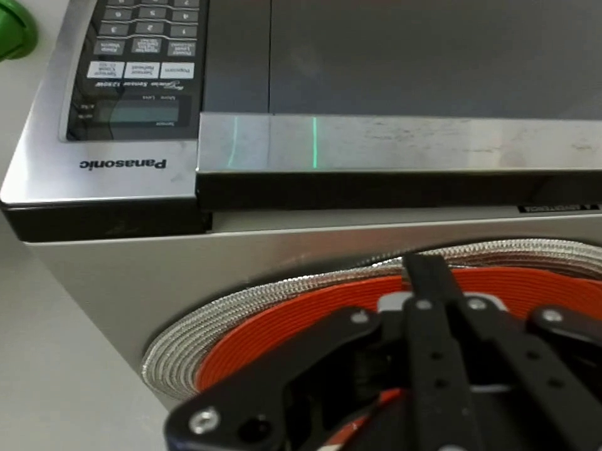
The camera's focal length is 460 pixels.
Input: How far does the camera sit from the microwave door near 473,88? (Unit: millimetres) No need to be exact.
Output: 269 mm
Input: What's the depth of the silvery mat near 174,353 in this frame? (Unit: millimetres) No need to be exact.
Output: 362 mm
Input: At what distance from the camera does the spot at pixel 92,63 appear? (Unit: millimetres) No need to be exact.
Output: 283 mm
